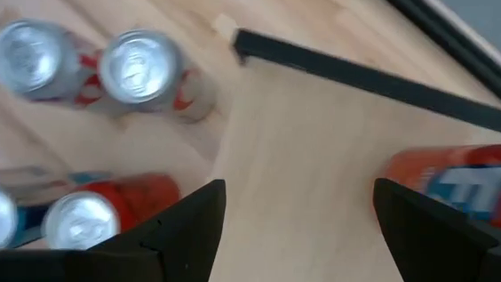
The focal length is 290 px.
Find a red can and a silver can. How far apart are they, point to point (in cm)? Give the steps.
Red can: pixel (111, 205), depth ≈ 20.9 cm
Silver can: pixel (81, 222), depth ≈ 20.7 cm
Offset in the image plane ≈ 2.4 cm
Depth offset = 20.9 − 20.7 = 0.2 cm
Distance = √(offset in the image plane² + depth offset²) = √(2.4² + 0.2²) = 2.4 cm
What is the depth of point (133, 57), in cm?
21.2
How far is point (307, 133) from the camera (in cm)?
18.2
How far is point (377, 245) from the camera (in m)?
0.180
